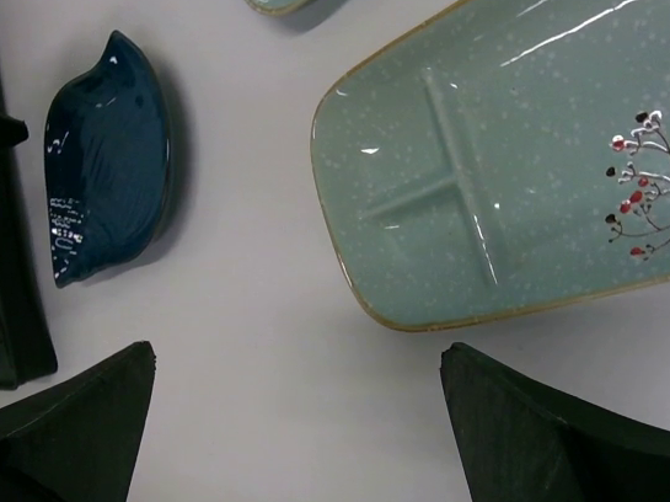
### Along the horizontal axis, does the gripper sit right of the blue plate at (107, 154)? Yes or no?
Yes.

### I need the black drip tray at (9, 290) lined up with the gripper without moving the gripper. Should I move it left or right, as it appears in the image?
Right.

### Should the blue plate at (107, 154) go down or up in the frame in order to reach the black drip tray at (9, 290)?
Down.

### Looking at this image, if the gripper moves 40 cm forward, will the fingertips stop short of the blue plate at (107, 154)? Yes or no?
No.

